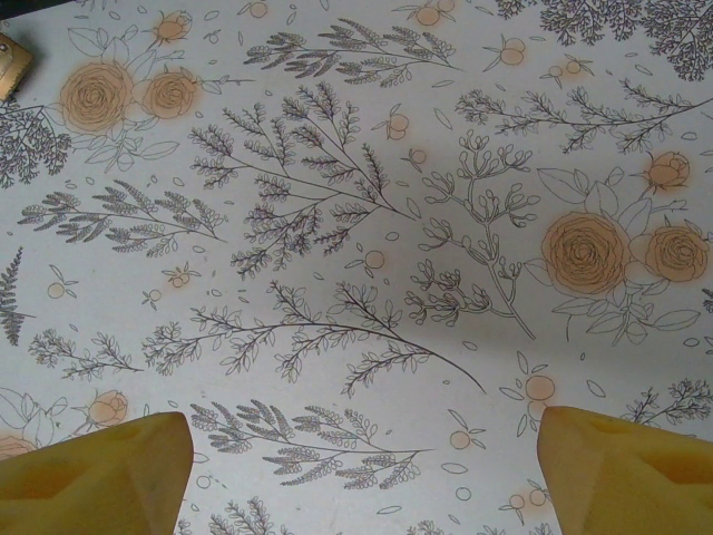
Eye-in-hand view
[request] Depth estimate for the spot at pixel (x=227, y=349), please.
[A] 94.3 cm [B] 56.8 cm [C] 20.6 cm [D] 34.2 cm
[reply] C
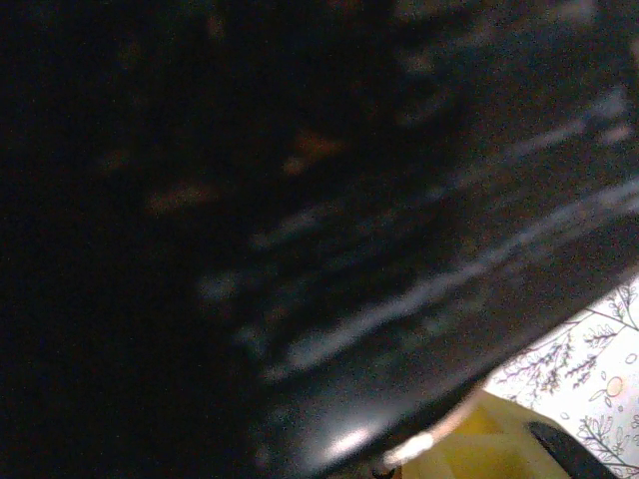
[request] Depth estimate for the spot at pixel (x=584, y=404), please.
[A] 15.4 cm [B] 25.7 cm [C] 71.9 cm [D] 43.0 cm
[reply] A
